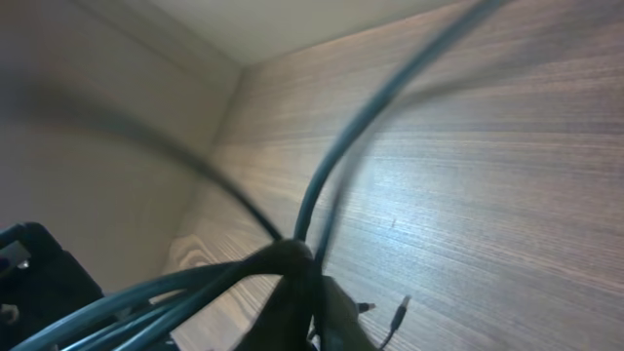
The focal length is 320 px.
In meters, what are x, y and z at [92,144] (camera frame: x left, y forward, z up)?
(0.569, 0.823, 0.079)

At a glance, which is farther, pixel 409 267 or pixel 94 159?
pixel 94 159

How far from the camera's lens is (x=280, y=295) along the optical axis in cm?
7.6

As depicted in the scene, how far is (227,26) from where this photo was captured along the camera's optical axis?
0.854 m

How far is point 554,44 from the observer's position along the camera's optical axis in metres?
0.386

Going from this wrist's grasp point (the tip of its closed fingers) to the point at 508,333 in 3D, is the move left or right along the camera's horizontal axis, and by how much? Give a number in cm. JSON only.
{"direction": "right", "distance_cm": 20.3}

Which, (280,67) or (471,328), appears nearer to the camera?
(471,328)

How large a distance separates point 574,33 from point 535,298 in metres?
0.313

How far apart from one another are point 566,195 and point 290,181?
0.457 meters

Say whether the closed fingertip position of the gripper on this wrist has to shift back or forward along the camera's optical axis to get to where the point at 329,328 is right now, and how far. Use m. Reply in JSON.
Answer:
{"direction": "back", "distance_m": 0.032}

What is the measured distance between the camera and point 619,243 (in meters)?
0.285

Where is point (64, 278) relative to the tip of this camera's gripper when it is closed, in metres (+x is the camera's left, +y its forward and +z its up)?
(0.124, 0.064, -0.018)

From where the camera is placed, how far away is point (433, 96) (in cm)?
48.6

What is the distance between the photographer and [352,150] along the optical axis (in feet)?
1.862

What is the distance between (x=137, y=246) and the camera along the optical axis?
91.4cm

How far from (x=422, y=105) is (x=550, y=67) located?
0.536 ft

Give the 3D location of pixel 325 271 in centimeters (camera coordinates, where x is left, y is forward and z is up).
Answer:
(-2.7, 51.2, -15.7)

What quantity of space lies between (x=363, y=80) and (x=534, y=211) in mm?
380

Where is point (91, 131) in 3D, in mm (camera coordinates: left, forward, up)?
(569, 819, 115)

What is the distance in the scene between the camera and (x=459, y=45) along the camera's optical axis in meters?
0.484

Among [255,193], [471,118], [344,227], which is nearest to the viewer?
[471,118]

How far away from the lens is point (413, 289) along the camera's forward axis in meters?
0.401

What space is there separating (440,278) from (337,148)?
296 mm

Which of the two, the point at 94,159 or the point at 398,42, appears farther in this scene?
the point at 94,159

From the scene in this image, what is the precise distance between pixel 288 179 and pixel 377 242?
0.883 ft

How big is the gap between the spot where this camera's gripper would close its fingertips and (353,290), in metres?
0.397

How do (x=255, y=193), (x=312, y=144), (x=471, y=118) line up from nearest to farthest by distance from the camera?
(x=471, y=118)
(x=312, y=144)
(x=255, y=193)
